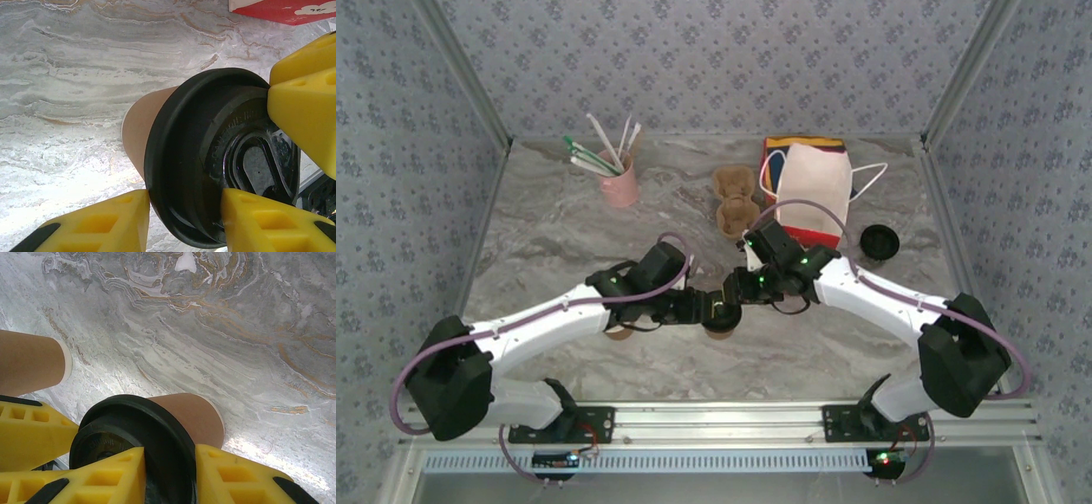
Operator: Up or down relative to the camera picture to get the arm pointing at the takeout coffee @ (206, 151)?
A: up B: down
Robot: A
Operator: From where this photo was taken, how far away is the takeout coffee @ (206, 151)?
A: 4.6 cm B: 8.3 cm
Robot: B
